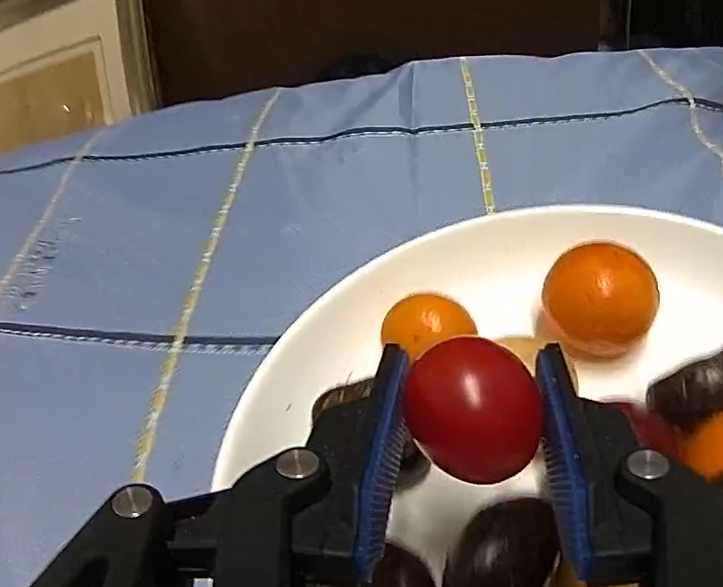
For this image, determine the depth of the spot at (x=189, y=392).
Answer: Estimated at 9 inches.
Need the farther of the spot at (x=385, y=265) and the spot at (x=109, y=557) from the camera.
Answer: It would be the spot at (x=385, y=265).
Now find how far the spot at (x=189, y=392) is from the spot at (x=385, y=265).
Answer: About 4 inches.
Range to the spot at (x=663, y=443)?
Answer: The spot at (x=663, y=443) sits about 5 inches away.
